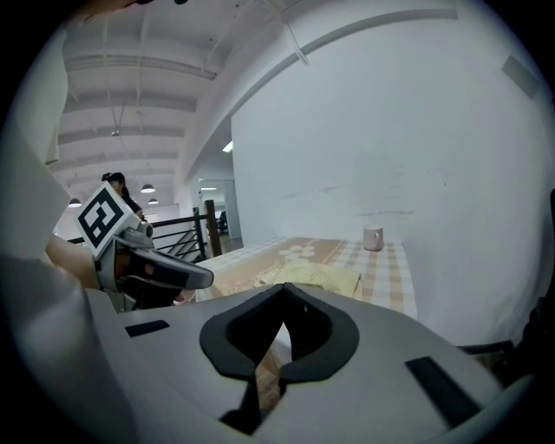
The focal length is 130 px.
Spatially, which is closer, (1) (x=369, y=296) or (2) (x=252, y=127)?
(1) (x=369, y=296)

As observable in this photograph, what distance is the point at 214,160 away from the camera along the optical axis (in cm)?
407.5

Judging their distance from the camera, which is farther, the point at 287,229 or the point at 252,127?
the point at 252,127

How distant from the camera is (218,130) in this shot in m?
1.52

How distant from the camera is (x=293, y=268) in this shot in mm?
332

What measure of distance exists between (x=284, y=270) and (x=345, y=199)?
0.50 metres

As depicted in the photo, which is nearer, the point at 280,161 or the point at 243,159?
the point at 280,161

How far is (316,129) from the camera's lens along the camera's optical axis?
674 mm

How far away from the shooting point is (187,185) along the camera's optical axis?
11.862ft

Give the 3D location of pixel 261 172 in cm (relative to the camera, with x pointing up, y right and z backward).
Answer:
(40.4, -17.5, -103.9)

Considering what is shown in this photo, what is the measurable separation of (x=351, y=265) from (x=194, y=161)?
3.12m

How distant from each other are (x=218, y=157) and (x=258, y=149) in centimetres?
405.9

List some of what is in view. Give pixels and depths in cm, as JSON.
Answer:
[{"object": "pants", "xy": [308, 274], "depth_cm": 29.4}]

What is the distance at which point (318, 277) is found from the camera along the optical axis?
28.2 centimetres

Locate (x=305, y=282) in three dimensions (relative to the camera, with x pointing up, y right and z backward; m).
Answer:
(-0.137, 0.051, -0.274)

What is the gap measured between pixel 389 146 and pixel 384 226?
0.38 meters

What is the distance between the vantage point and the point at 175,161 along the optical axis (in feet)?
11.76

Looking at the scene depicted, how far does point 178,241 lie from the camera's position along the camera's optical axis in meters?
2.36
